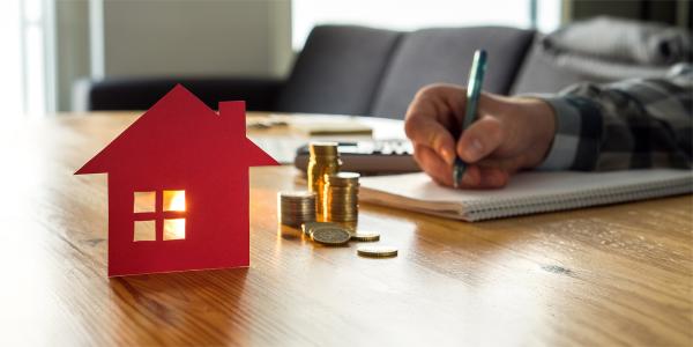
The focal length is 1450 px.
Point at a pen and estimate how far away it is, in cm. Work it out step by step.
Pixel: (470, 106)
Edges: (455, 186), (482, 50)
Apparent size = √((482 − 455)² + (186 − 50)²) = 139 px
Real size ≈ 12.4 cm
Distance from the camera = focal length × real size / apparent size = 1450 × 12.4 / 139 = 129.4 cm
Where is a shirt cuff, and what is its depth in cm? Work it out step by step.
Pixel: (563, 134)
Edges: (560, 169), (564, 97)
Apparent size = √((564 − 560)² + (169 − 97)²) = 72 px
Real size ≈ 7.0 cm
Distance from the camera = focal length × real size / apparent size = 1450 × 7.0 / 72 = 141.0 cm
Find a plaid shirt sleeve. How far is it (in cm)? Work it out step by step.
Pixel: (624, 124)
Edges: (553, 139), (692, 111)
Apparent size = √((692 − 553)² + (139 − 111)²) = 142 px
Real size ≈ 14.5 cm
Distance from the camera = focal length × real size / apparent size = 1450 × 14.5 / 142 = 148.1 cm
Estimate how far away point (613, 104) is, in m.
1.517
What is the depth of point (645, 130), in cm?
150.8
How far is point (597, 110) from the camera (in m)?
1.487
